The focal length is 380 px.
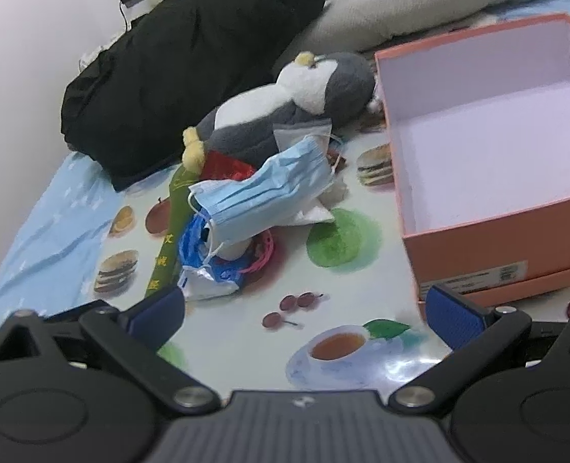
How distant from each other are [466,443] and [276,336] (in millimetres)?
352

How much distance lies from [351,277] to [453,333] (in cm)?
29.4

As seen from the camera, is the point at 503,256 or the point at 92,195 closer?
the point at 503,256

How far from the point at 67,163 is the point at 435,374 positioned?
126.9 cm

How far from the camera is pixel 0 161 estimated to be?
4.149 ft

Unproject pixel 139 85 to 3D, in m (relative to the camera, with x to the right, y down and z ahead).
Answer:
(-0.305, -0.294, 0.700)

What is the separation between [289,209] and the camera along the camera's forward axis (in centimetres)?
42.8

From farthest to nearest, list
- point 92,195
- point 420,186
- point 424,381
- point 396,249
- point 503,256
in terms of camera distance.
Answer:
point 92,195
point 420,186
point 396,249
point 503,256
point 424,381

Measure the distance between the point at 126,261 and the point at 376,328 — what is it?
42.5cm

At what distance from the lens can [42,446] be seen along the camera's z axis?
0.04 meters

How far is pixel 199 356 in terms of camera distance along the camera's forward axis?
408 millimetres

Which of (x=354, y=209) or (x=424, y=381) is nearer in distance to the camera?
(x=424, y=381)

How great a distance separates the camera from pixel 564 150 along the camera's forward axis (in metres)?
0.36

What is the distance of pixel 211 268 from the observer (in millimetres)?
442

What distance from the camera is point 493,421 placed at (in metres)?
0.05

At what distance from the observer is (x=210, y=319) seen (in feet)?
1.44

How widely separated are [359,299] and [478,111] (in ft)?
1.09

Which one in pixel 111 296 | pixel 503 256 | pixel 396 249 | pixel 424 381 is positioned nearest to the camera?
pixel 424 381

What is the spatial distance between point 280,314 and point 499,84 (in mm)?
446

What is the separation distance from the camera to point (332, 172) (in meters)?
0.47

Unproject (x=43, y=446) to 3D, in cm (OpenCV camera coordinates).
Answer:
(-3.6, 3.3, 4.1)

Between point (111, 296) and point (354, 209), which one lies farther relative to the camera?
point (111, 296)

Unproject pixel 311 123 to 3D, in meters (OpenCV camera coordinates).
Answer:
(0.035, -0.144, 0.488)
